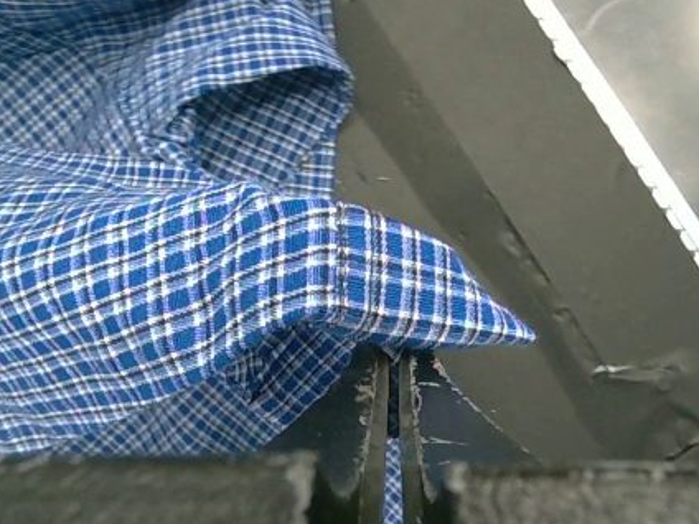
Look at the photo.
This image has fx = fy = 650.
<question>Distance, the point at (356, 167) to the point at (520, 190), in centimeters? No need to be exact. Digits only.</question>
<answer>7</answer>
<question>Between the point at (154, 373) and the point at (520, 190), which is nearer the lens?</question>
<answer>point at (154, 373)</answer>
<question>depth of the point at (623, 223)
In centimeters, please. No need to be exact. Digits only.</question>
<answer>26</answer>
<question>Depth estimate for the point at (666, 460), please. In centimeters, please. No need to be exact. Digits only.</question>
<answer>26</answer>
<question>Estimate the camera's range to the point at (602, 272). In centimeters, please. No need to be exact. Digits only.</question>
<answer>26</answer>
